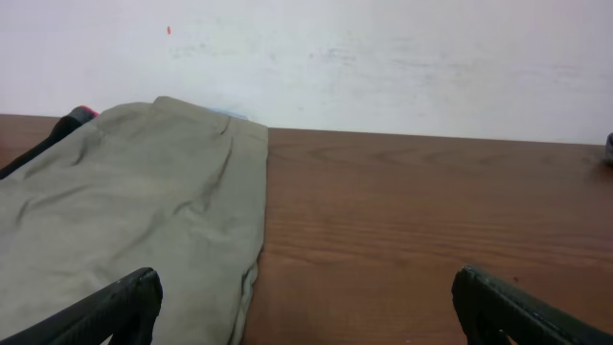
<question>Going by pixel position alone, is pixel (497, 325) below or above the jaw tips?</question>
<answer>below</answer>
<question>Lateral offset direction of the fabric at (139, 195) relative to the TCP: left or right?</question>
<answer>left</answer>
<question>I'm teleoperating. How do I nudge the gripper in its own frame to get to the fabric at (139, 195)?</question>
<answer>178 mm to the left; 92 mm down; 210 mm forward</answer>
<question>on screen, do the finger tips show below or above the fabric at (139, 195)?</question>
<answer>below</answer>
